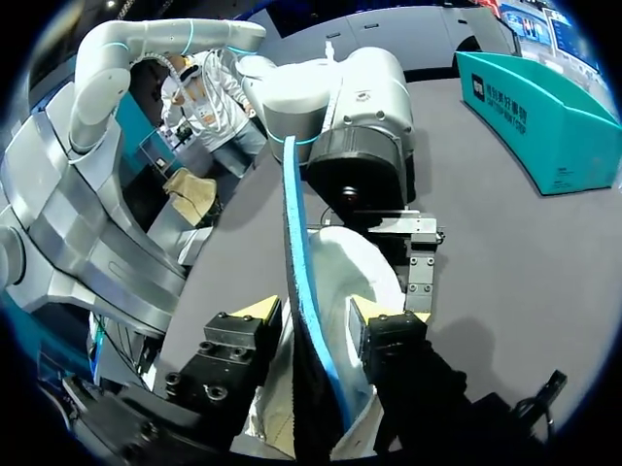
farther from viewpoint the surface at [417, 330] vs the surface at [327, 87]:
the surface at [327, 87]
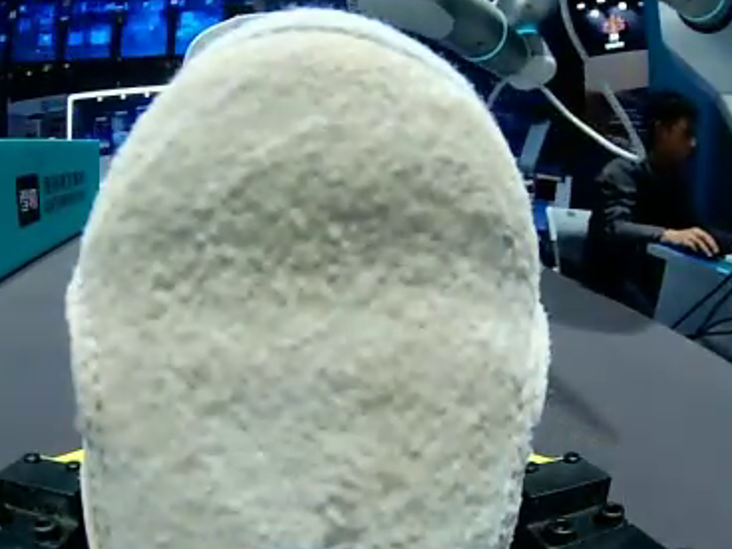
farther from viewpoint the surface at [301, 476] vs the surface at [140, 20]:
the surface at [140, 20]
